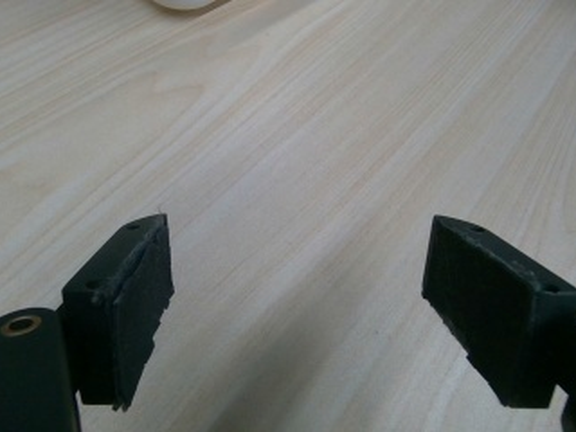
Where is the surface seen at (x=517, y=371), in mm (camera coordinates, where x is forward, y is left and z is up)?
(73, -42, -28)

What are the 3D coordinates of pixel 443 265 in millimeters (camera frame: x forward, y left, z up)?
(95, -37, -12)

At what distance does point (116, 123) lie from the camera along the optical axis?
165 mm

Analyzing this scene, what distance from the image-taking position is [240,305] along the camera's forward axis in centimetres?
13.7

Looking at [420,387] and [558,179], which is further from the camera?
[558,179]

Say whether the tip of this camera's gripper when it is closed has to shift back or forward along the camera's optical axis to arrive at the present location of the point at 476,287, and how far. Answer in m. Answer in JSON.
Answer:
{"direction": "back", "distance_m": 0.030}

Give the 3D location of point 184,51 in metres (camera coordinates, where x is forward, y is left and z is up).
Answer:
(0.191, 0.052, 0.082)

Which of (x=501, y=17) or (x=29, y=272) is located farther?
(x=501, y=17)

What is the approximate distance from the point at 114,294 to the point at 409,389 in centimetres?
10.8

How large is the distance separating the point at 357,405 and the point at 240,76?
5.94 inches

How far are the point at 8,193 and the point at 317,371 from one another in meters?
0.131

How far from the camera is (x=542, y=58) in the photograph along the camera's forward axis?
0.235 meters

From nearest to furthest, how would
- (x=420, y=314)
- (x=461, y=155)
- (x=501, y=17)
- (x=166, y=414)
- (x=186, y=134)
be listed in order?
(x=166, y=414) < (x=420, y=314) < (x=186, y=134) < (x=461, y=155) < (x=501, y=17)

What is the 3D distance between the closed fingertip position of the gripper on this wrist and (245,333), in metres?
0.041

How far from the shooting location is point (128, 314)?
0.069m

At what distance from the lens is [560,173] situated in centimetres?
19.3

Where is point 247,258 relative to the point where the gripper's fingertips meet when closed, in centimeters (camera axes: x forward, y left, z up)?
(3.2, 1.8, -0.8)

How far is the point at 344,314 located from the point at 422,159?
8.4 centimetres

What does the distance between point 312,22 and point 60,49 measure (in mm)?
131

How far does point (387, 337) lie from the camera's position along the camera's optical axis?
14.1cm

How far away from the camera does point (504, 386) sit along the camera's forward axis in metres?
0.076

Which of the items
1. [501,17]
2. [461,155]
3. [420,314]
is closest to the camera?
[420,314]

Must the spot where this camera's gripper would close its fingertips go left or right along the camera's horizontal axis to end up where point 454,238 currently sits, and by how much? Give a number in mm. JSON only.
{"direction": "right", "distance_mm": 35}

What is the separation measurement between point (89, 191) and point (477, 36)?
230 millimetres

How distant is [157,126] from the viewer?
167 millimetres

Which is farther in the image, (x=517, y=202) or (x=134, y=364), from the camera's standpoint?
(x=517, y=202)

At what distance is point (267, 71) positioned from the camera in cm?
19.4
